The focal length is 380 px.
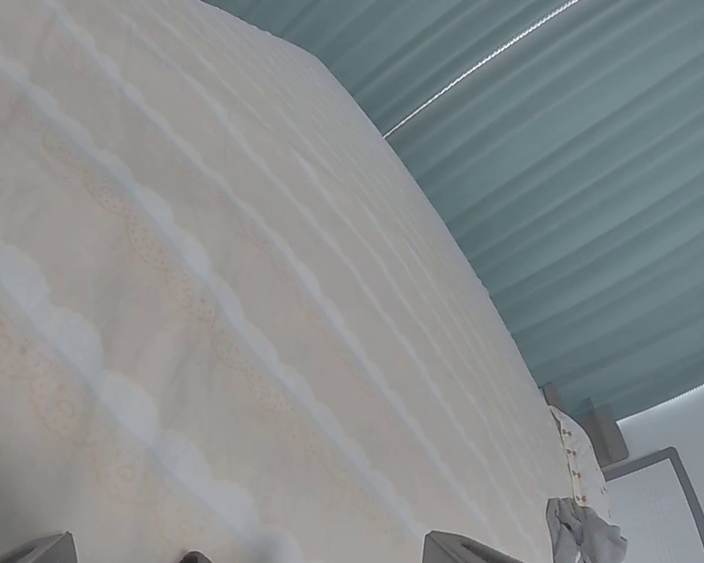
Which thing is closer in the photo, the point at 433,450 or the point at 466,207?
the point at 433,450

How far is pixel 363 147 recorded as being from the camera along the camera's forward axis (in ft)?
2.40

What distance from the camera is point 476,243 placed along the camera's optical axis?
5.090 feet

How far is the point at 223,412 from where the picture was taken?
14.2 centimetres

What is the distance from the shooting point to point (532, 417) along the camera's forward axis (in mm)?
855

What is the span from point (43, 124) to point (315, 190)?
0.25m

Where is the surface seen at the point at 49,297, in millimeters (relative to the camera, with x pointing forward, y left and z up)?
(101, 99, -1)

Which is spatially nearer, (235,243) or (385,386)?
(235,243)

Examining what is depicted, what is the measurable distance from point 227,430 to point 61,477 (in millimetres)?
70

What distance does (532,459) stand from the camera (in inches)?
25.59

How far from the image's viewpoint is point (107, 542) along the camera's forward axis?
7.7cm

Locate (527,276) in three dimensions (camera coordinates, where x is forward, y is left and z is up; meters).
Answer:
(1.580, -0.723, 0.038)

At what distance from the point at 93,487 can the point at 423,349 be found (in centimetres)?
34.1

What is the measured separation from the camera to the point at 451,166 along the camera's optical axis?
4.774 feet

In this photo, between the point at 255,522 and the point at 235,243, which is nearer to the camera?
the point at 255,522

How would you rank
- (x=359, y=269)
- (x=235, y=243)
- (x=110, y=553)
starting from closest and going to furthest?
(x=110, y=553) → (x=235, y=243) → (x=359, y=269)

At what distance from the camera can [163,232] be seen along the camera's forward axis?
0.543 ft

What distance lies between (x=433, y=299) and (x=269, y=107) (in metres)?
0.31

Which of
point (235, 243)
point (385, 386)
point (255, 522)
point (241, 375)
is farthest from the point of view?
point (385, 386)

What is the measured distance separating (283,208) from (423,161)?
4.195 ft

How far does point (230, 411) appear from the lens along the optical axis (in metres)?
0.14

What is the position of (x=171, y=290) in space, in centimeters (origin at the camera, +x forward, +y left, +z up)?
(15.1, 7.6, -0.2)

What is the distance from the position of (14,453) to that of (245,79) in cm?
44.0
